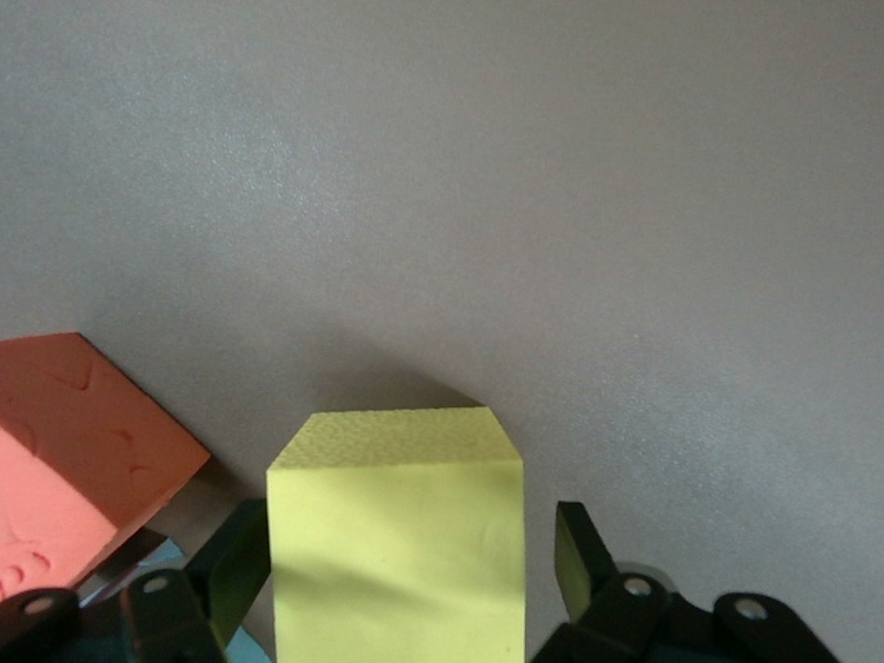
Q: Sweeping your eyes across the image from left to right, which do you reach first, the yellow block located at x=397, y=517 or the orange block located at x=97, y=456?
A: the orange block
Q: Turned upside down by a half turn, would the image show the orange block located at x=97, y=456 in its right half?
A: yes
